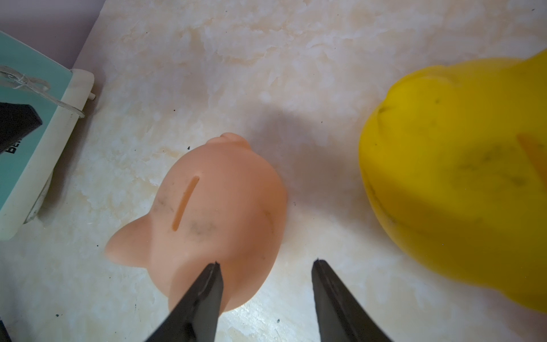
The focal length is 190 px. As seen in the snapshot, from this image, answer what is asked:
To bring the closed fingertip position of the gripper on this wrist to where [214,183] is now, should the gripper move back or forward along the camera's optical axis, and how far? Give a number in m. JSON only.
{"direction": "forward", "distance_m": 0.023}

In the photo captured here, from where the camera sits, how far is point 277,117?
0.22 m

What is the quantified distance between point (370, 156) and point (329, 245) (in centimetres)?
9.6

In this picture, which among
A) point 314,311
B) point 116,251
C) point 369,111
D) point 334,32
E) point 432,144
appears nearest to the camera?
point 432,144

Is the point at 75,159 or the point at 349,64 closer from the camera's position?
the point at 349,64

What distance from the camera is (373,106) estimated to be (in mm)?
191

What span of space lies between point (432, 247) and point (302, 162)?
0.12 meters

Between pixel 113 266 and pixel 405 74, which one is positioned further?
pixel 113 266

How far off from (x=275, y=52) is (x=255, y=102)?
0.07 m

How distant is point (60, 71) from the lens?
31.0 cm

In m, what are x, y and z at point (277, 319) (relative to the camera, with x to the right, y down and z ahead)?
(0.011, 0.134, 0.178)

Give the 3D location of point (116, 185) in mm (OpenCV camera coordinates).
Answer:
(-226, 30, 288)

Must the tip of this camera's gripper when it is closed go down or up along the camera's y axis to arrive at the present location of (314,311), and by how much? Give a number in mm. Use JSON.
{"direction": "down", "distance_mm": 71}

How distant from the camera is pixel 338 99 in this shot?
0.670 ft

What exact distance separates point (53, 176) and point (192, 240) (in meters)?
0.42

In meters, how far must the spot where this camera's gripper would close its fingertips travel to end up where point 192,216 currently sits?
0.05

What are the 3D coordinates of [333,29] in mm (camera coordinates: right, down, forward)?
(79, -147, 224)

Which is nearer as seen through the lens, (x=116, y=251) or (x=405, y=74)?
(x=116, y=251)

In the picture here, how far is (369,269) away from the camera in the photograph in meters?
0.16

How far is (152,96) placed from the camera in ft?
1.00

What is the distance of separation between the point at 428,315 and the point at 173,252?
0.19 metres

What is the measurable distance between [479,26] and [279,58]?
0.627 feet

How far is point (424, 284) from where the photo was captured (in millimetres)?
150

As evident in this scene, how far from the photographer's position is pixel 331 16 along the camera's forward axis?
22.9 centimetres

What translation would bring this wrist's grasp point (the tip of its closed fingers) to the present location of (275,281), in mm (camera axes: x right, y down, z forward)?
(8, 55, 91)

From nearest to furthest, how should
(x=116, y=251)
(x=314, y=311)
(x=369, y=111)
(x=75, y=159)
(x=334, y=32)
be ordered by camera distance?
1. (x=116, y=251)
2. (x=314, y=311)
3. (x=369, y=111)
4. (x=334, y=32)
5. (x=75, y=159)

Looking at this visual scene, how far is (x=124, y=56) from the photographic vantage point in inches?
14.00
